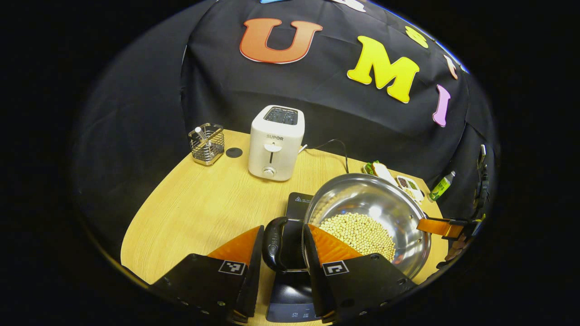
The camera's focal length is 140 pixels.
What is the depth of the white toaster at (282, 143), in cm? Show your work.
True size ~ 10.8 cm
Opposite edges: (250, 137), (300, 147)
Size in the image = sqrt((300 - 250)**2 + (147 - 137)**2) = 51 px
Depth = focal length * true size / size in the image = 140 * 10.8 / 51 = 29.6 cm
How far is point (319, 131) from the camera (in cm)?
56.2
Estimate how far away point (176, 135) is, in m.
0.472
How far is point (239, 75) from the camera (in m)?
0.417
